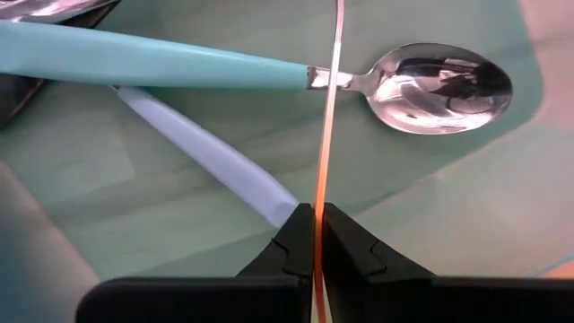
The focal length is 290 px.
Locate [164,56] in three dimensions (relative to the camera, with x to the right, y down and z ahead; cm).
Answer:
(-4.5, -3.9, 10.5)

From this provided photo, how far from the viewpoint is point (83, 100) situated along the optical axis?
0.409 feet

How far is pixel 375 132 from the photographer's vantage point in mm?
135

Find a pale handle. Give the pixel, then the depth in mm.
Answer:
(206, 157), 122 mm

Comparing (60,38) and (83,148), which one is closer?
(60,38)

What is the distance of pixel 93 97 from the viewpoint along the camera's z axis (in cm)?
12.5

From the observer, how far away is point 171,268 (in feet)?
0.47

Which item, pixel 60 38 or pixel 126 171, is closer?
pixel 60 38

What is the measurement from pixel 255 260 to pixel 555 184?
0.549 ft

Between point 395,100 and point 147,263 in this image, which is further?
point 147,263

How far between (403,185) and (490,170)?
0.04 m

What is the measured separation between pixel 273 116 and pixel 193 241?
7.2 cm

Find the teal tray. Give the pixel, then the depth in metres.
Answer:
[134,179], 0.133 metres

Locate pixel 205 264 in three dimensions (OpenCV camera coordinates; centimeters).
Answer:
(-4.2, 5.0, 14.5)

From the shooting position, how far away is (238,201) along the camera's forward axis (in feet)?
0.46

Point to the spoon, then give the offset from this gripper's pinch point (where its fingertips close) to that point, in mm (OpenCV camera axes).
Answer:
[440,76], offset (50, -54, 5)

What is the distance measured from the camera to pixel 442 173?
0.468ft

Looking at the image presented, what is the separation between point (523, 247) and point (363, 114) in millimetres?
116

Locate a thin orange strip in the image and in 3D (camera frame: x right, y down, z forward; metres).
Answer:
(331, 107), at (0.018, -0.025, 0.128)

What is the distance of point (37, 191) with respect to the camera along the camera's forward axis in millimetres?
131

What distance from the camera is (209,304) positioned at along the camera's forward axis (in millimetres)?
35
